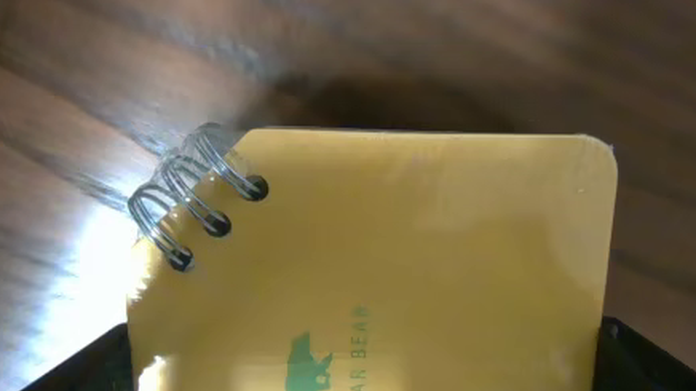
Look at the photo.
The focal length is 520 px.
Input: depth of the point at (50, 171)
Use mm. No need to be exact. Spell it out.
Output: one hundred eleven millimetres
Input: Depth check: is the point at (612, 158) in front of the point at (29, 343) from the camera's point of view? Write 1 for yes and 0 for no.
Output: 1
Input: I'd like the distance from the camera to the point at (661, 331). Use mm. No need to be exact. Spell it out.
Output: one hundred seventeen millimetres
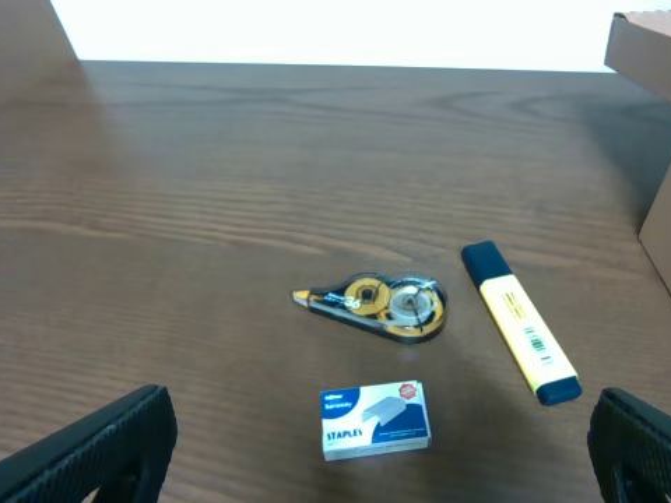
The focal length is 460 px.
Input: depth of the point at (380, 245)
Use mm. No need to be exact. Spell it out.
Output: three hundred thirty-four millimetres
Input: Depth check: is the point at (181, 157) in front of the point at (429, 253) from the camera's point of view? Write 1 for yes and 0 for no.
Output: 0
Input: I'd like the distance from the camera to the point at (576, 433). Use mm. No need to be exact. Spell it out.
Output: two hundred eighteen millimetres
